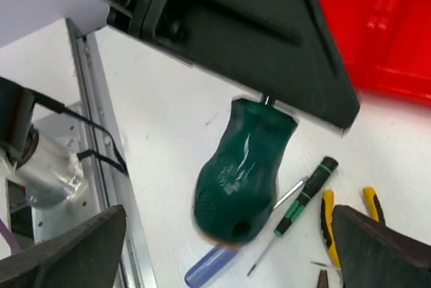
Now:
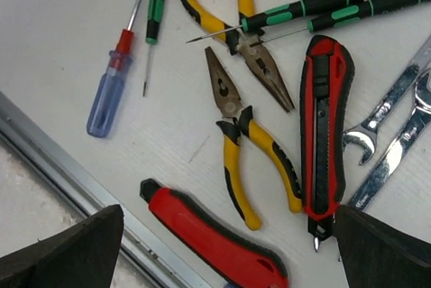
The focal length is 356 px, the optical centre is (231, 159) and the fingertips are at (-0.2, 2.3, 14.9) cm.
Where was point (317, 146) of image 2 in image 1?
out of view
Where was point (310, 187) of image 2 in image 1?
out of view
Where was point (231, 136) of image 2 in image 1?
out of view
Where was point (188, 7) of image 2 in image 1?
[325, 229]
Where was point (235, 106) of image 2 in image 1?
out of view
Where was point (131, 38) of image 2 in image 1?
[266, 219]
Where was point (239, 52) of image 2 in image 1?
out of view
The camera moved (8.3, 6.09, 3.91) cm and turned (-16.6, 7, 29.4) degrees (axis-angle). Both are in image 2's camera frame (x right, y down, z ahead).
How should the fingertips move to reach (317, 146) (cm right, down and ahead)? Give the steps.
In image 1: out of view, so can't triangulate
Depth ≈ 27.5 cm
Right of the camera = (x - centre x) · depth / focal length = (317 - 231) · 27.5 / 356 = 6.6 cm
Down from the camera = (y - centre y) · depth / focal length = (146 - 159) · 27.5 / 356 = -1.0 cm
Offset = (right, down, depth) - fingertips = (6.6, -1.0, 27.5) - (-0.2, 2.3, 14.9) = (6.8, -3.3, 12.6) cm
Would closing now pinch that exact spot? no
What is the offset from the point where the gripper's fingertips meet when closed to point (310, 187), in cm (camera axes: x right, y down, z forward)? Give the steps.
In image 1: out of view, so can't triangulate
Depth ≈ 27.7 cm
Right of the camera = (x - centre x) · depth / focal length = (310 - 231) · 27.7 / 356 = 6.1 cm
Down from the camera = (y - centre y) · depth / focal length = (187 - 159) · 27.7 / 356 = 2.2 cm
Offset = (right, down, depth) - fingertips = (6.1, 2.2, 27.7) - (-0.2, 2.3, 14.9) = (6.3, -0.1, 12.8) cm
Would closing now pinch that exact spot? no
